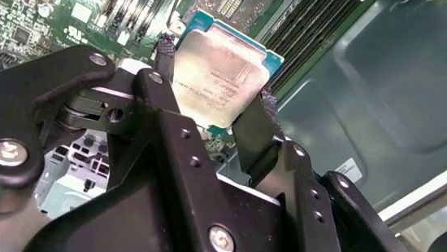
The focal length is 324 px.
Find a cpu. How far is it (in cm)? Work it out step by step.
Pixel: (224, 74)
Endpoints: (175, 52), (253, 98)
Size in the image = √((253 − 175)² + (98 − 52)²) = 91 px
Real size ≈ 4.2 cm
Depth = focal length × real size ÷ size in the image = 324 × 4.2 ÷ 91 = 15.0 cm
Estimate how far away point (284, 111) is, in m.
0.284
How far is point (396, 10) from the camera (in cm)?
22.4
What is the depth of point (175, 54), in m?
0.138
